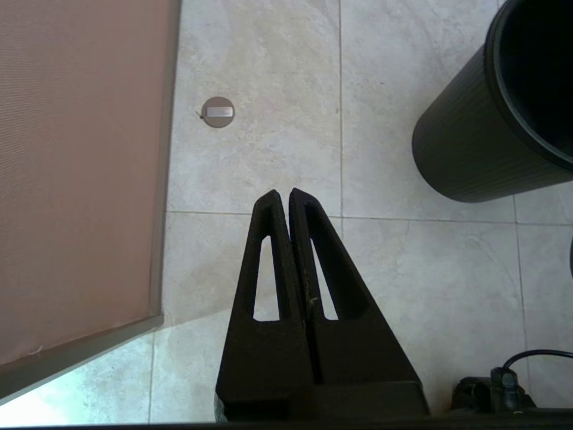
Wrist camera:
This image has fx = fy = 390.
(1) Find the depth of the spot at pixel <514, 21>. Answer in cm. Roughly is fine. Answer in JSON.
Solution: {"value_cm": 49}
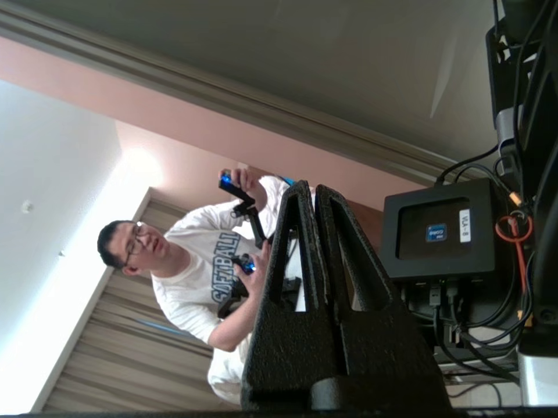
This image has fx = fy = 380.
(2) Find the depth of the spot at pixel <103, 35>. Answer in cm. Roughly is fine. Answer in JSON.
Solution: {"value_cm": 97}
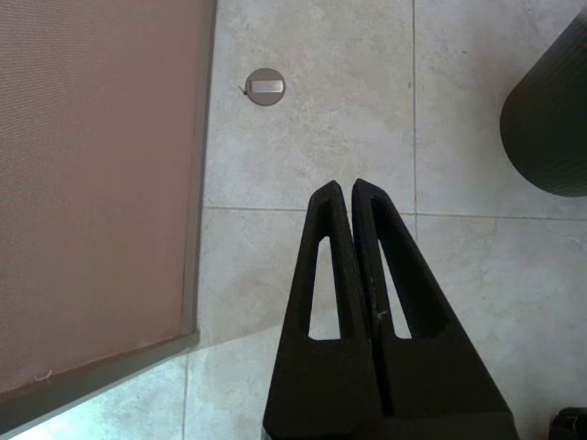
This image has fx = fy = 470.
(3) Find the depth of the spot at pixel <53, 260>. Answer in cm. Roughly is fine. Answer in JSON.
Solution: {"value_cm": 32}
